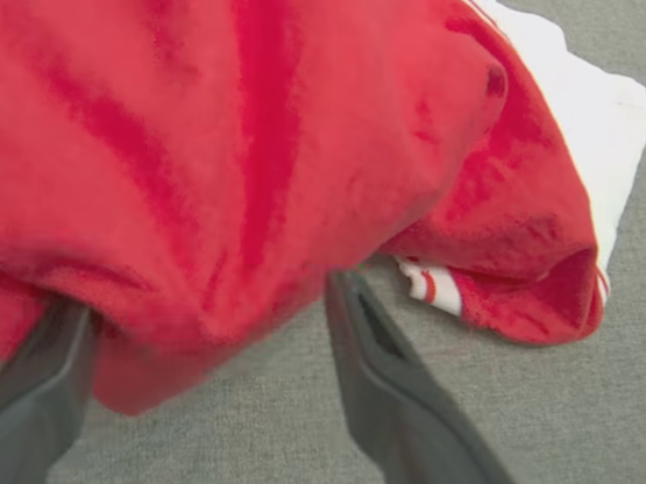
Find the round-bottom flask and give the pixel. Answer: Round-bottom flask not found.
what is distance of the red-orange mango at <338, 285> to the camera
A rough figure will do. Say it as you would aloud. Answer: No red-orange mango in view.
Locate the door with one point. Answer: Not in frame.
Work out which of point <134, 312> and the red cloth at <176, 87> is closer to the camera. Answer: Point <134, 312>.
Taking depth into account, what's the distance between point <147, 119> and point <298, 61>? A rough figure will do. Say it as you would aloud. Answer: Thirty-nine millimetres.
